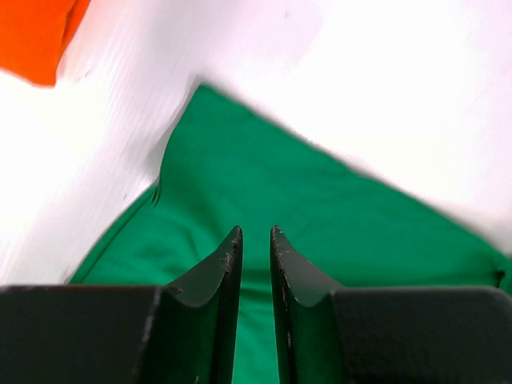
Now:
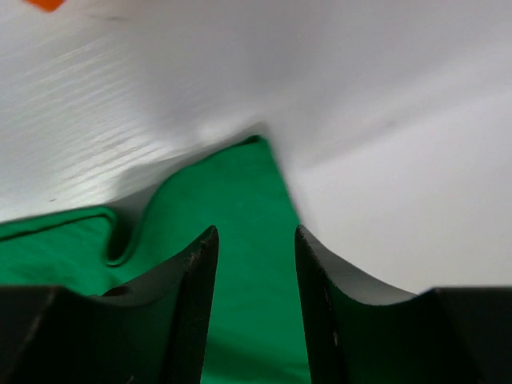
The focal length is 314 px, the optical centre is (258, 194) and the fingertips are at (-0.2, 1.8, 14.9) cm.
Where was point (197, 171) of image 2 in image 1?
[181, 131]
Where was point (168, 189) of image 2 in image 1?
[172, 151]
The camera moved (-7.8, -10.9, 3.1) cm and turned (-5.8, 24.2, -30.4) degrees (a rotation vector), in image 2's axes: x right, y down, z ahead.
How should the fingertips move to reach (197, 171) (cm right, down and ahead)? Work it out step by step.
Same point in image 1: (181, 131)
Lens distortion: small
Corrected for the turn = (181, 131) rotated by (5.8, -24.2, 30.4) degrees = (83, 5)
Disparity in y = 5 − 171 = -166 px
Pixels from centre = 5 − 194 = -189 px
Depth = (focal length × move down − pixels from centre × move ahead) ÷ disparity = (314 × (-10.9) − (-189) × 3.1) ÷ (-166) = (-3422.6 − (-585.9)) ÷ (-166) = -2836.7 ÷ (-166) = 17.1 cm
Right of the camera = (x − centre x) × depth ÷ focal length = (197 − 258) × 17.1 ÷ 314 = -3.3 cm
Down from the camera = (y − centre y) × depth ÷ focal length = (171 − 194) × 17.1 ÷ 314 = -1.3 cm
From the fingertips = (right, down, depth) − fingertips = (-3.3, -1.3, 17.1) − (-0.2, 1.8, 14.9) = (-3.1, -3.1, 2.2) cm
Between the fingers? no
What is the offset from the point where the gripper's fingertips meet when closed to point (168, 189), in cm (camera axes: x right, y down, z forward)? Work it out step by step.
Same point in image 1: (172, 151)
Lens distortion: small
Corrected for the turn = (172, 151) rotated by (5.8, -24.2, 30.4) degrees = (58, 18)
Disparity in y = 18 − 189 = -171 px
Pixels from centre = 18 − 194 = -176 px
Depth = (focal length × move down − pixels from centre × move ahead) ÷ disparity = (314 × (-10.9) − (-176) × 3.1) ÷ (-171) = (-3422.6 − (-545.6)) ÷ (-171) = -2877 ÷ (-171) = 16.8 cm
Right of the camera = (x − centre x) × depth ÷ focal length = (168 − 258) × 16.8 ÷ 314 = -4.8 cm
Down from the camera = (y − centre y) × depth ÷ focal length = (189 − 194) × 16.8 ÷ 314 = -0.3 cm
From the fingertips = (right, down, depth) − fingertips = (-4.8, -0.3, 16.8) − (-0.2, 1.8, 14.9) = (-4.6, -2.1, 1.9) cm
Between the fingers? no
